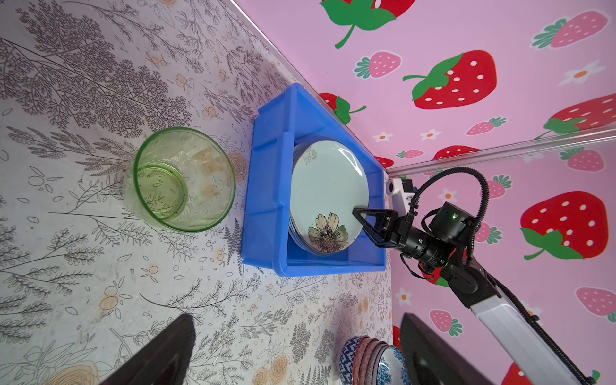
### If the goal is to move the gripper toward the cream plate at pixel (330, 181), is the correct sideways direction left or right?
Right.

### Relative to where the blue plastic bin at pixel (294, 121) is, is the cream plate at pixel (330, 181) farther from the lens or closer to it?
Farther.

